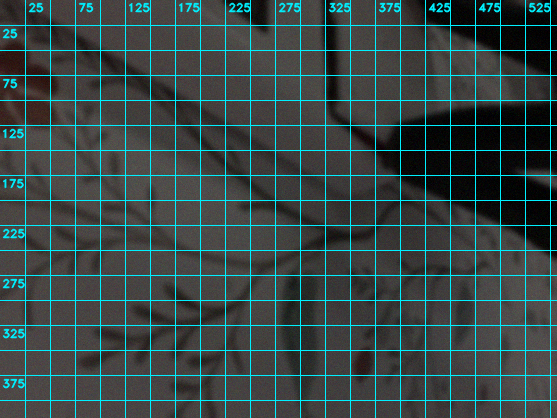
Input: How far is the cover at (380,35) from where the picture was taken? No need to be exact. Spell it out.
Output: Eleven centimetres.
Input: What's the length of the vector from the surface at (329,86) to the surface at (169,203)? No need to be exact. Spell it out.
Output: Four centimetres.
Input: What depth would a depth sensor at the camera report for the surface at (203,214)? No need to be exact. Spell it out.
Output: Nine centimetres.
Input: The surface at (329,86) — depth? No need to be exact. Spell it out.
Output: Ten centimetres.
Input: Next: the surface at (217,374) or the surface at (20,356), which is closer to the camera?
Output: The surface at (20,356).
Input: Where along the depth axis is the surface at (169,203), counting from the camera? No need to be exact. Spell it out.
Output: Nine centimetres.
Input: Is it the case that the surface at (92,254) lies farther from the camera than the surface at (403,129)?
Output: No.
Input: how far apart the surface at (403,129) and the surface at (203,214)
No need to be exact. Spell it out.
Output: Four centimetres.
